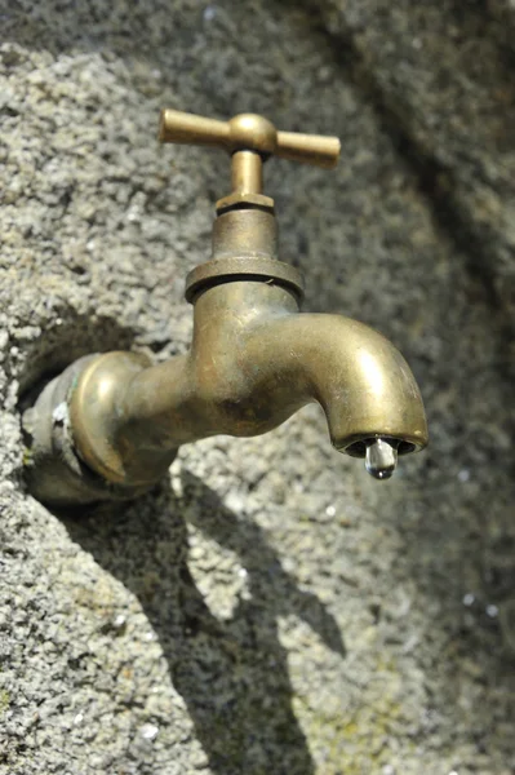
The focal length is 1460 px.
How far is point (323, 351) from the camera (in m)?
0.391
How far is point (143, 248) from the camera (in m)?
0.496
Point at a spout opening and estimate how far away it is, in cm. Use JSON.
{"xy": [367, 441], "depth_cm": 38.4}
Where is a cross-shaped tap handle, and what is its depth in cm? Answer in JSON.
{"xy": [248, 137], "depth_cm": 43.5}
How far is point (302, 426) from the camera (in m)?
0.523
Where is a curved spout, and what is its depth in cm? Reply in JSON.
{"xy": [263, 381], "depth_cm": 40.6}
